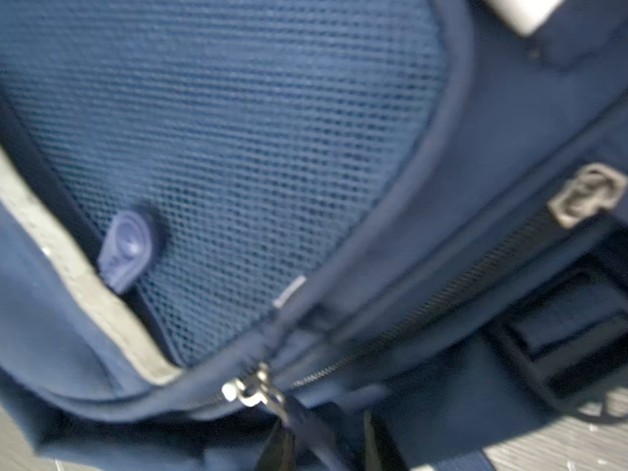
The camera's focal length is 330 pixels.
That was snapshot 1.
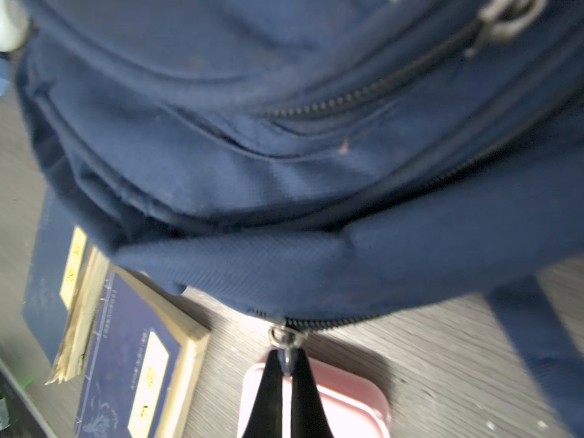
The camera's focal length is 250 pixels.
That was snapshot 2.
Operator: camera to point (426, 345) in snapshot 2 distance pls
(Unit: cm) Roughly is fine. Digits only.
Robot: 14
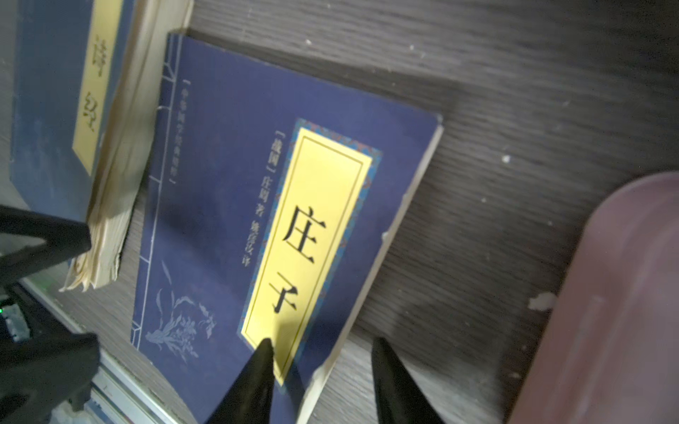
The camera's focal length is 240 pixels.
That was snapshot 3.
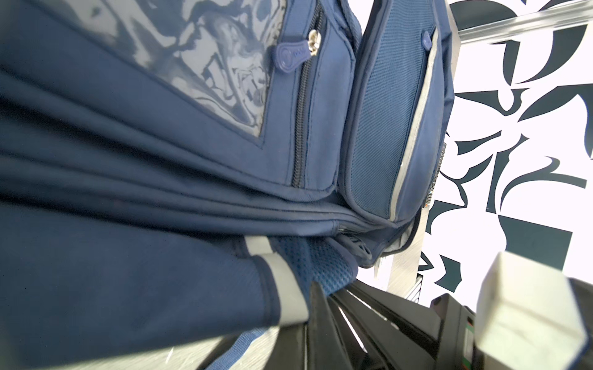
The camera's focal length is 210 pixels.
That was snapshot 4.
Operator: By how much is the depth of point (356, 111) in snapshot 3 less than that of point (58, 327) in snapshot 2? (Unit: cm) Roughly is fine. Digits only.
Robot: 19
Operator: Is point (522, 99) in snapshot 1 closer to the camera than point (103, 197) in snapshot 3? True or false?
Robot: true
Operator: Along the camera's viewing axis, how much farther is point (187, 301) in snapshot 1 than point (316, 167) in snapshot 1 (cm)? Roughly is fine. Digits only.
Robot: 2
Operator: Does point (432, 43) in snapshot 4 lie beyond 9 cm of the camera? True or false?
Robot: true
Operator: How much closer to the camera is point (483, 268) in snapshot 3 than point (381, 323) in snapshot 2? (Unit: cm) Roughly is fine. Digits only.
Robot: 6
